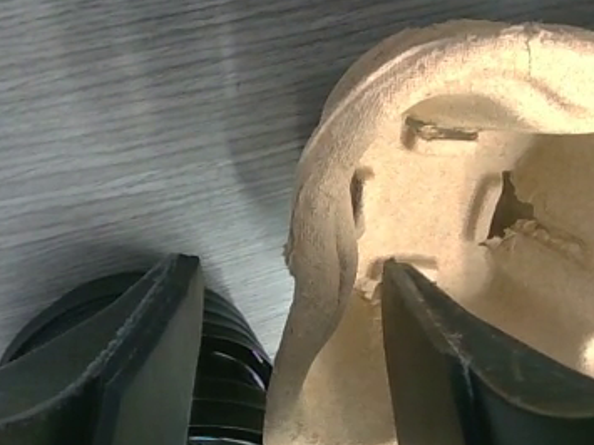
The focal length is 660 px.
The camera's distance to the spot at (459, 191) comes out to 0.17 metres.
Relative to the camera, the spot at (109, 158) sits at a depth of 0.21 metres.
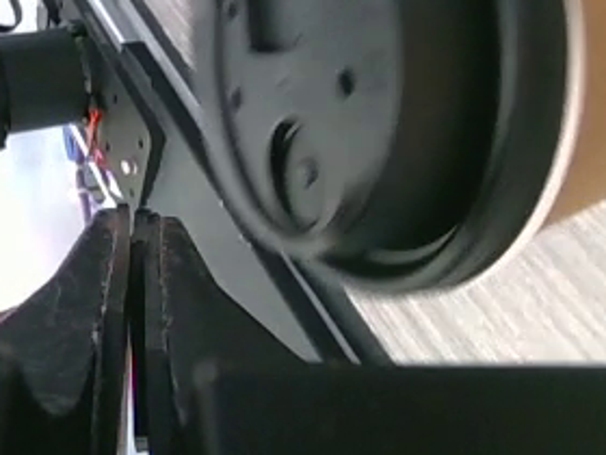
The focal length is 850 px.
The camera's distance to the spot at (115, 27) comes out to 0.50 metres.
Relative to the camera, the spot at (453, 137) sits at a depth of 0.13 metres.
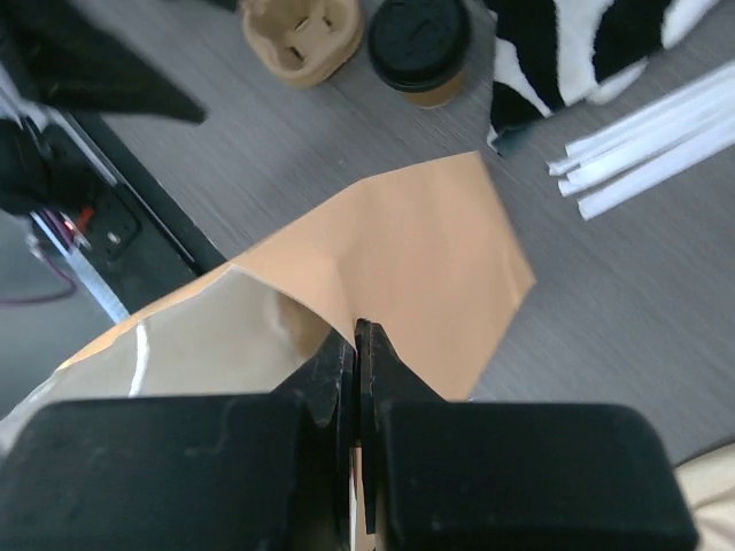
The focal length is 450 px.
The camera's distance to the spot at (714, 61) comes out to 0.40 metres.
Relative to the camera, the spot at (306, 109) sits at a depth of 0.50 metres.
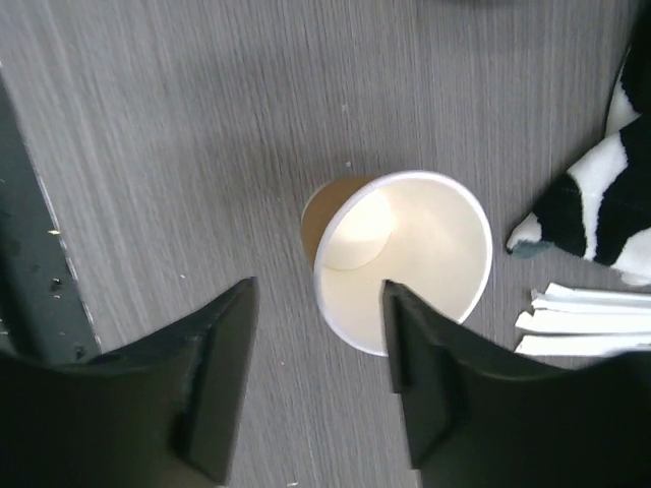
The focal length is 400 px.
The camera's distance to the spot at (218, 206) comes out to 0.24 metres.
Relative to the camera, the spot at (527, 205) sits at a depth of 0.30 metres.
